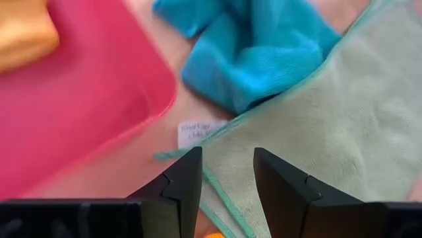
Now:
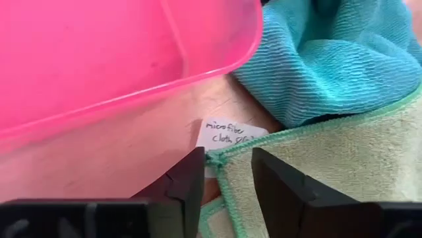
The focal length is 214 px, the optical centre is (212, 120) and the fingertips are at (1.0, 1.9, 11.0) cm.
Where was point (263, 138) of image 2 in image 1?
[224, 126]
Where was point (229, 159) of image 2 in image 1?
[205, 149]
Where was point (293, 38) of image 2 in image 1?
[224, 54]
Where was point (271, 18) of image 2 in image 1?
[204, 46]
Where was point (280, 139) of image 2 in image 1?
[236, 123]
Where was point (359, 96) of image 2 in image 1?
[276, 80]
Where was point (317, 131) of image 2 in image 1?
[258, 111]
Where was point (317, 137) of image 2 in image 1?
[260, 115]
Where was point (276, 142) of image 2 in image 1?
[234, 127]
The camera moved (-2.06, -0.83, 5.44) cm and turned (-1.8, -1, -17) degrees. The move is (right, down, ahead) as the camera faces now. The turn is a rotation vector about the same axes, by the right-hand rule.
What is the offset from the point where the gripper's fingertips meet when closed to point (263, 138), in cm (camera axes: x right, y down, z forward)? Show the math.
In image 1: (224, 126)
Lens distortion: small
With the camera's turn undone = (224, 126) rotated by (1.8, 1, 17) degrees = (226, 123)
Shift in x = 226 - 263 = -37 px
Pixels from centre = 226 - 212 = 14 px
Depth = (focal length · move right - pixels from centre · move ahead) / shift = (214 · (-2.06) - 14 · 5.44) / (-37) = (-440.84 - 76.16) / (-37) = -517 / (-37) = 14.0 cm
Right of the camera = (x - centre x) · depth / focal length = (263 - 212) · 14.0 / 214 = 3.3 cm
Down from the camera = (y - centre y) · depth / focal length = (138 - 120) · 14.0 / 214 = 1.2 cm
From the fingertips = (right, down, depth) - fingertips = (3.3, 1.2, 14.0) - (1.0, 1.9, 11.0) = (2.3, -0.7, 3.0) cm
Between the fingers? no
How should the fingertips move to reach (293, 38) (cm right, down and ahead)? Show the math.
In image 1: (224, 54)
Lens distortion: small
With the camera's turn undone = (224, 54) rotated by (1.8, 1, 17) degrees = (248, 54)
Shift in x = 248 - 293 = -45 px
Pixels from centre = 248 - 212 = 36 px
Depth = (focal length · move right - pixels from centre · move ahead) / shift = (214 · (-2.06) - 36 · 5.44) / (-45) = (-440.84 - 195.84) / (-45) = -636.68 / (-45) = 14.1 cm
Right of the camera = (x - centre x) · depth / focal length = (293 - 212) · 14.1 / 214 = 5.3 cm
Down from the camera = (y - centre y) · depth / focal length = (38 - 120) · 14.1 / 214 = -5.4 cm
From the fingertips = (right, down, depth) - fingertips = (5.3, -5.4, 14.1) - (1.0, 1.9, 11.0) = (4.3, -7.3, 3.1) cm
Between the fingers? no
